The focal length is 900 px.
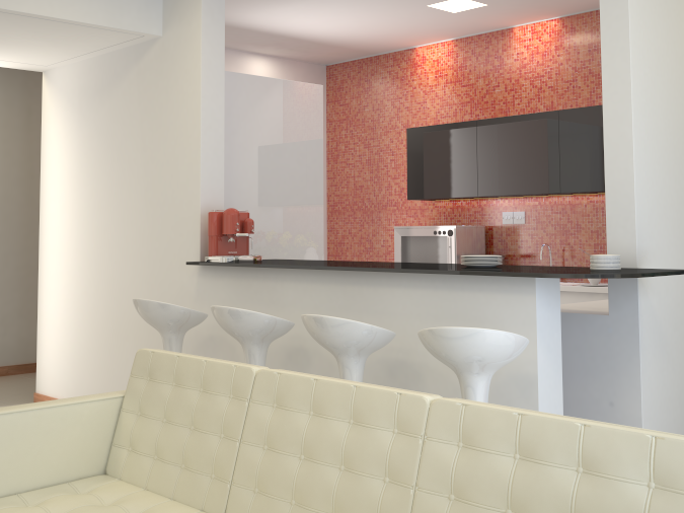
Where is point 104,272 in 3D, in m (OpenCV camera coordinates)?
(-1.76, 0.11, 6.70)

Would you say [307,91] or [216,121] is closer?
[216,121]

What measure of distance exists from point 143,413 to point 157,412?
0.33ft

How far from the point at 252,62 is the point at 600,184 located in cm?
374

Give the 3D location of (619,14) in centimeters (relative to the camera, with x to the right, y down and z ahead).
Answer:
(136, -118, 431)

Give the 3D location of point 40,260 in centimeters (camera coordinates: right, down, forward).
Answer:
(-251, 3, 748)

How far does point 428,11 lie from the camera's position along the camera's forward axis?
719cm

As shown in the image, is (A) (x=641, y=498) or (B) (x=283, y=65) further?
(B) (x=283, y=65)

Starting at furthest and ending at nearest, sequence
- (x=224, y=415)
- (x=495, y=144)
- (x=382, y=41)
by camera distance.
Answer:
(x=382, y=41) > (x=495, y=144) > (x=224, y=415)

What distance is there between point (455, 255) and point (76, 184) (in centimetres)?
317

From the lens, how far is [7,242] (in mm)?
9012

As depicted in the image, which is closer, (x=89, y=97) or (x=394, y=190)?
(x=89, y=97)

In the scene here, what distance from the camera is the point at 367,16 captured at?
24.1 feet

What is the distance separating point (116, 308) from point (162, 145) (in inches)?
50.9

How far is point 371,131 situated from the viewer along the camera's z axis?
901 cm

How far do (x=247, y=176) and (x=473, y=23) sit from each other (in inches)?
106

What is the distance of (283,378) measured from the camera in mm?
3028

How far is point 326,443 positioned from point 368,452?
0.18 m

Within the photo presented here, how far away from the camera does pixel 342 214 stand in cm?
935

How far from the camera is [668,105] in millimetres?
4534

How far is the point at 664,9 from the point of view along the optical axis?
452 centimetres

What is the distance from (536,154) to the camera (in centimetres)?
719

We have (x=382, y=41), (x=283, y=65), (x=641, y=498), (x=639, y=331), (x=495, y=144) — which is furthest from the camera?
(x=283, y=65)
